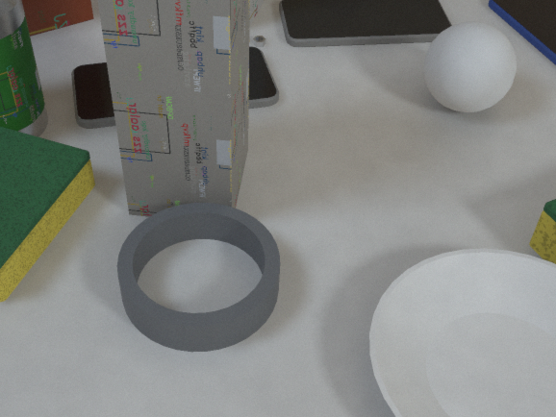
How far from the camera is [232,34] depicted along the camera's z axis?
39.1 cm

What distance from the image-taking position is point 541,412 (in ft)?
1.293

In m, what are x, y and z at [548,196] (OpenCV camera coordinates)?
(0.184, -0.008, 0.515)

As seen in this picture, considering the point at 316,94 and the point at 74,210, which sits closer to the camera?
the point at 74,210

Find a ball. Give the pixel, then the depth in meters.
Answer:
(469, 66), 0.530 meters

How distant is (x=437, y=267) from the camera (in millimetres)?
440

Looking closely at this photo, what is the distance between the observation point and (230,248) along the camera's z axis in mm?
472

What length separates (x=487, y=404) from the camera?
396 millimetres

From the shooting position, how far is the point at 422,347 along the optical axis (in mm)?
418

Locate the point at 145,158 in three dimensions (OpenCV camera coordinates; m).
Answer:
(-0.079, -0.030, 0.451)

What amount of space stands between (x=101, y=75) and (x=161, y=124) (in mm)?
175

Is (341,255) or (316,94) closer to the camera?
(341,255)

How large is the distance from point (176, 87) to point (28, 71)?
0.490 feet

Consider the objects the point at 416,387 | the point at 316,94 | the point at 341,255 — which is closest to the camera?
the point at 416,387

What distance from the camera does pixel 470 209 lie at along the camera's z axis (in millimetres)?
503

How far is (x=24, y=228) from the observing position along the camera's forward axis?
0.435m

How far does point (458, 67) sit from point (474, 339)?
0.672 feet

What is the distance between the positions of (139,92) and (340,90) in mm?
218
